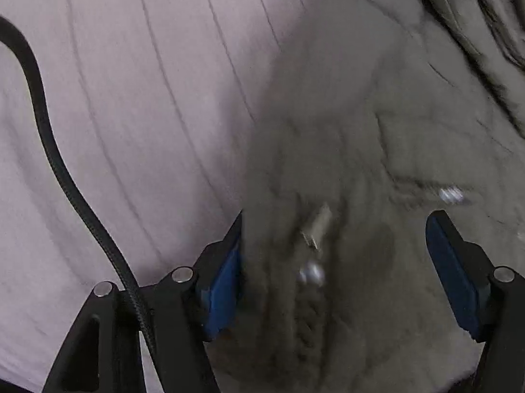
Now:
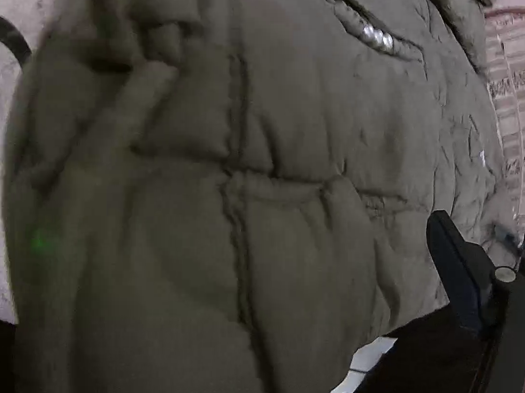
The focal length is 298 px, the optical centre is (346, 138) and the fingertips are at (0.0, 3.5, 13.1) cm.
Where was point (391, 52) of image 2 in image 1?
[455, 202]
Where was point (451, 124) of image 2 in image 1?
[499, 225]
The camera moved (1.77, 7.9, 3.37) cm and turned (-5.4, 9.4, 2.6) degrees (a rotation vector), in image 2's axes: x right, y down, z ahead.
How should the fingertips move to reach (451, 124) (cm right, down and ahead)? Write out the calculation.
Match in image 1: (499, 225)
Lens distortion: too large to triangulate
Depth ≈ 25.1 cm
Right of the camera ≈ 9.3 cm
Down from the camera ≈ -1.2 cm
From the fingertips = (right, down, depth) - fingertips = (9.3, -1.2, 25.1) - (0.0, 3.5, 13.1) = (9.3, -4.7, 12.0) cm
Is that point where the fingertips would close? no
